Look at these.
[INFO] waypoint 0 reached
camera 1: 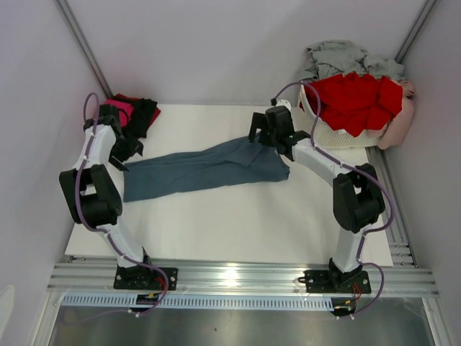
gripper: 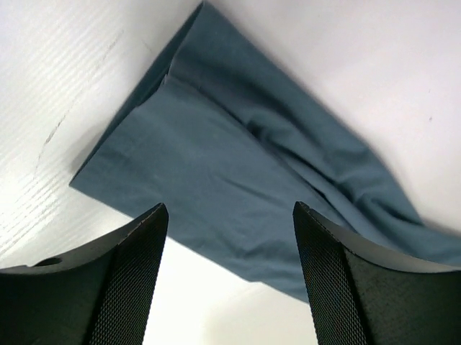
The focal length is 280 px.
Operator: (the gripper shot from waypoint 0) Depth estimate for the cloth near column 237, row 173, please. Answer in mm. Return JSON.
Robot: {"value_mm": 233}
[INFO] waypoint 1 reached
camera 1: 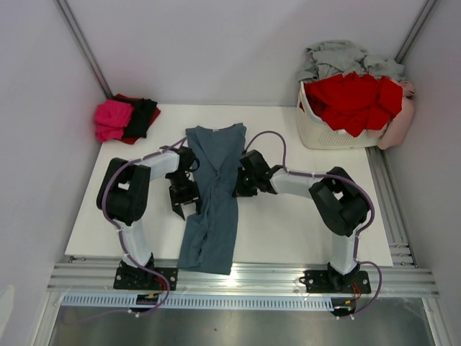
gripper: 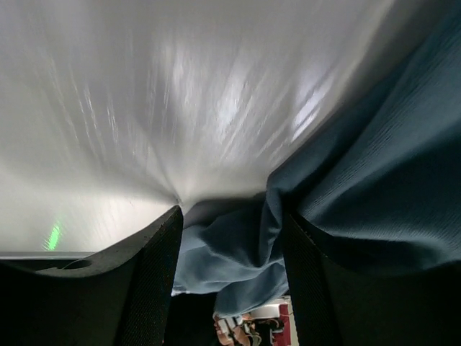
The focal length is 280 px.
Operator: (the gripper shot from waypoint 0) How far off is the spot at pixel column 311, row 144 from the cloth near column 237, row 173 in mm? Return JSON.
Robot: {"value_mm": 65}
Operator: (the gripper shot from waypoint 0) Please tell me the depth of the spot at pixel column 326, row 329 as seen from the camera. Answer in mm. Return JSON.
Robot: {"value_mm": 98}
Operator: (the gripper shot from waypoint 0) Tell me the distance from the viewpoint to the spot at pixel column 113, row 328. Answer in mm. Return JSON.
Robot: {"value_mm": 81}
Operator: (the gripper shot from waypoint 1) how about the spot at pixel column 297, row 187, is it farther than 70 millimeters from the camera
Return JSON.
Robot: {"value": true}
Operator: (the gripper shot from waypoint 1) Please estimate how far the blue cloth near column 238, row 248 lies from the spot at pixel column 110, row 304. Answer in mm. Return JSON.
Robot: {"value_mm": 95}
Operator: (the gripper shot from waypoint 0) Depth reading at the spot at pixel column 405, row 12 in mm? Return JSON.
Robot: {"value_mm": 194}
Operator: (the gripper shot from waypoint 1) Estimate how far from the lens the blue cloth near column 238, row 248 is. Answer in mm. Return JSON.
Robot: {"value_mm": 150}
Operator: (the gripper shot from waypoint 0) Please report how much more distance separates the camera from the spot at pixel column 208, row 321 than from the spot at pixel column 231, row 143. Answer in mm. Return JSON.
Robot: {"value_mm": 157}
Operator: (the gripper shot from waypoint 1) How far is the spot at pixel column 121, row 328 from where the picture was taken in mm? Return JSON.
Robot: {"value_mm": 68}
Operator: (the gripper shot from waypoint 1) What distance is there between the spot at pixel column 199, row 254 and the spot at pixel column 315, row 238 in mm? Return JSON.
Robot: {"value_mm": 100}
